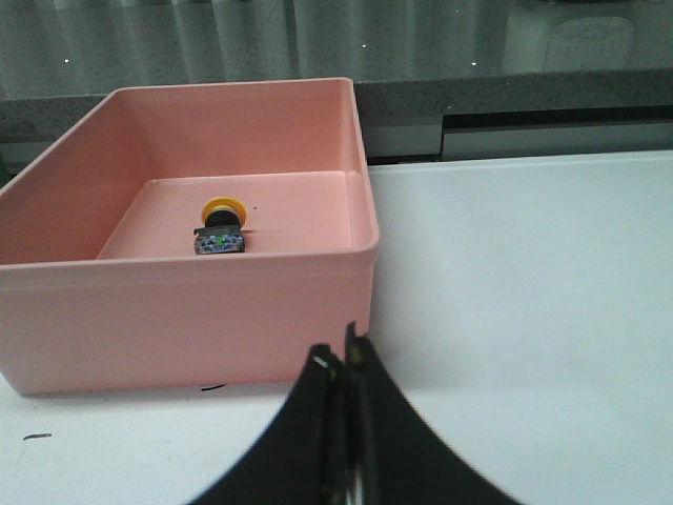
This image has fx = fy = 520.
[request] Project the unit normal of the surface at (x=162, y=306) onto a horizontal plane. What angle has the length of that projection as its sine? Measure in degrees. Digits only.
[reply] 87
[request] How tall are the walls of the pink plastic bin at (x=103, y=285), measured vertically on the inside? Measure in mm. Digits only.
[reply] 99
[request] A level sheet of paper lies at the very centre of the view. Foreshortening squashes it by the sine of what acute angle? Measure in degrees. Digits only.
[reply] 34
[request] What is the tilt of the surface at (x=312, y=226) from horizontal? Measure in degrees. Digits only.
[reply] 1
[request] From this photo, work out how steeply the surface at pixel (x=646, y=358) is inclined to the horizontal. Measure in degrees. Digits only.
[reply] 0
